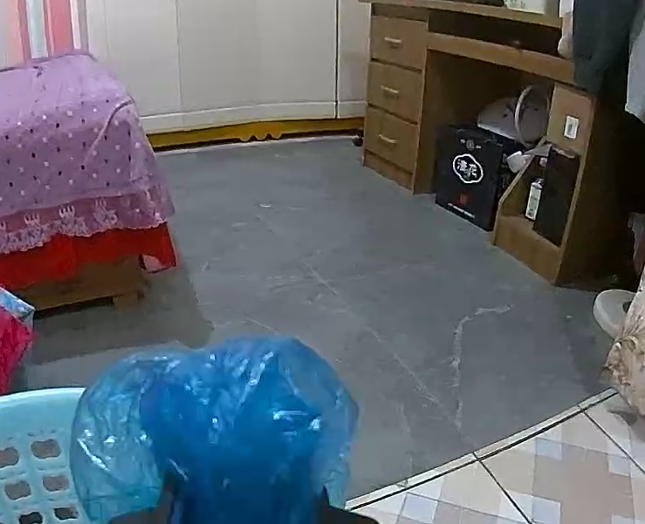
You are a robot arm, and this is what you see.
Is the distance from the camera to pixel [53, 225] greater than the distance to pixel [317, 414]?

yes

Is the distance from the camera to pixel [216, 159] greater than the distance to pixel [290, 247]?

yes

Is the distance from the camera to pixel [102, 288] greater than the distance to pixel [455, 165]?

no

Looking at this photo, what's the depth of pixel [583, 116]? (in meters) A rough figure will do. Leave out the unit.

1.3

How far do you reckon pixel [53, 225] is from pixel [317, 414]? (in meters) A rough figure will do. Leave out the unit.

1.0

